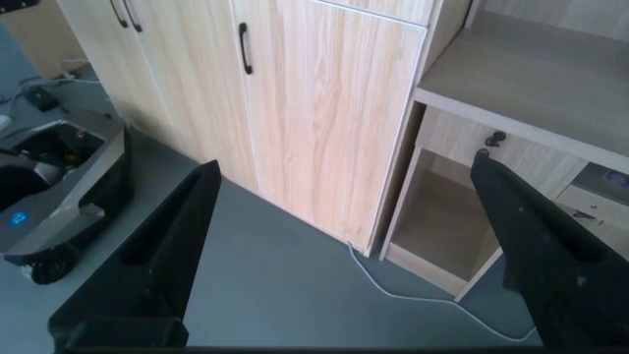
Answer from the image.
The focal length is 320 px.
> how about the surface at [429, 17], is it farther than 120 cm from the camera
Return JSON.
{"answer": false}
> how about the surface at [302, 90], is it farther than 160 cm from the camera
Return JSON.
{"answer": false}
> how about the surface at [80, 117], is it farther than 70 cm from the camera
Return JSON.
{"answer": true}
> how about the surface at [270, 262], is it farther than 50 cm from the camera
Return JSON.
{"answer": true}
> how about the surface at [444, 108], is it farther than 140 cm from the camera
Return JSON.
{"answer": false}
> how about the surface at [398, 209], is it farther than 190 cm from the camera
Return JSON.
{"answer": false}
